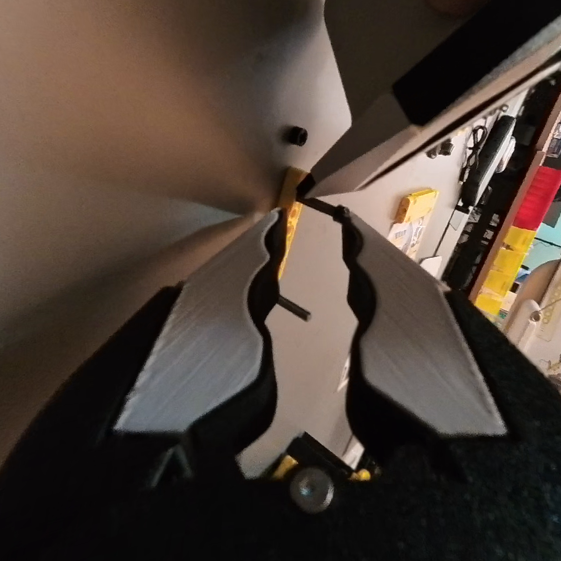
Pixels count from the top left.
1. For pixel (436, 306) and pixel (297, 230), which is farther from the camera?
Checking pixel (436, 306) against pixel (297, 230), the farther from the camera turns out to be pixel (297, 230).
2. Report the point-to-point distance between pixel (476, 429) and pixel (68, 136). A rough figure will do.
Pixel (68, 136) lies at a distance from pixel (476, 429) of about 10 cm.
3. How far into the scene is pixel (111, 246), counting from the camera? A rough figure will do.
Pixel (111, 246) sits 11 cm from the camera.
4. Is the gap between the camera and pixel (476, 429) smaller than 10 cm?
Yes.
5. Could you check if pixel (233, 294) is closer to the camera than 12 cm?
Yes.
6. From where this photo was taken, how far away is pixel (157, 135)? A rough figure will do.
The z-distance from the camera to pixel (157, 135) is 11 cm.
